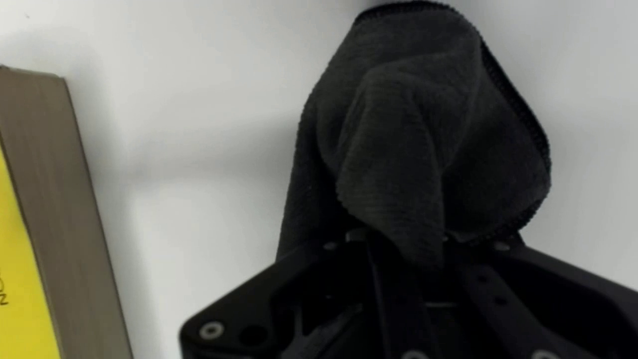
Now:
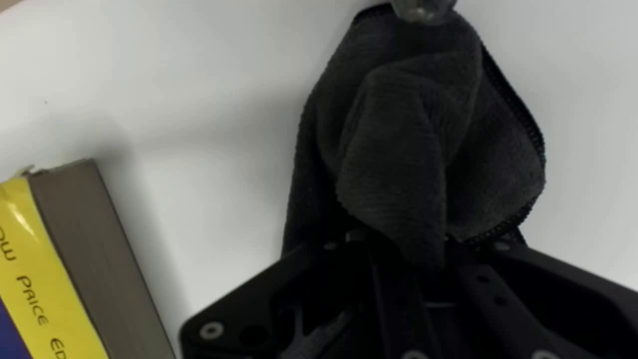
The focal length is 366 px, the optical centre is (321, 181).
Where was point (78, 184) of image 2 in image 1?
[40, 92]
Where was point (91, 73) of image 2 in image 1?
out of view
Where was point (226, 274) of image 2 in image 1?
[180, 212]
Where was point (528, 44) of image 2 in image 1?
[513, 19]
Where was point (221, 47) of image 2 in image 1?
out of view
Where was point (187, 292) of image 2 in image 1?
[138, 226]
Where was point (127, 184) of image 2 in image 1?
[94, 107]
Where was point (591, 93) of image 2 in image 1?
[574, 77]
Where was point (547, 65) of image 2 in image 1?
[531, 42]
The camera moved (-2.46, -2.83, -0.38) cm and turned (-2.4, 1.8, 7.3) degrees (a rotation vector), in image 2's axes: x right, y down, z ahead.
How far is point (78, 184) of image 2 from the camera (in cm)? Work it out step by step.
In image 1: (40, 92)
Lens distortion: small
Without the rotation = (40, 92) rotated by (2.4, -1.8, -7.3) degrees = (8, 112)
Parallax in y = 112 - 184 = -72 px
Pixels from centre = 112 - 181 = -69 px
Depth = (focal length × move down - pixels from centre × move ahead) / parallax = (366 × (-2.83) - (-69) × (-0.38)) / (-72) = (-1035.78 - 26.22) / (-72) = -1062 / (-72) = 14.8 cm
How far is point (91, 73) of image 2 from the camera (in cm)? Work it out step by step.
In image 1: out of view, so can't triangulate
Estimated depth ≈ 15.7 cm
